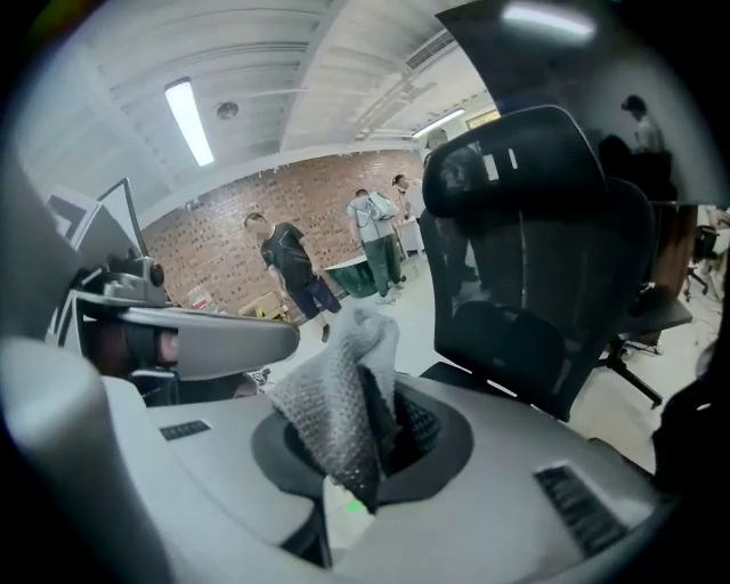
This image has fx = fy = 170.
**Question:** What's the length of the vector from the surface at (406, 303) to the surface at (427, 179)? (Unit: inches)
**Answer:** Approximately 75.8 inches.

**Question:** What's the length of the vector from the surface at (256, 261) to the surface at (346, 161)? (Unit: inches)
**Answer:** Approximately 99.8 inches.

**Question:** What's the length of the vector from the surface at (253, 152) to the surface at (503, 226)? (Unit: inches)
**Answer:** Approximately 132.5 inches.

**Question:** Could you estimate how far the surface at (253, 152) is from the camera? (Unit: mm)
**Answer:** Approximately 1998 millimeters.

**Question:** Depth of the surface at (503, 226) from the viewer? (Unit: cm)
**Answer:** Approximately 28.6 centimeters.

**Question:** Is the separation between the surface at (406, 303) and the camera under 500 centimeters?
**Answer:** Yes.

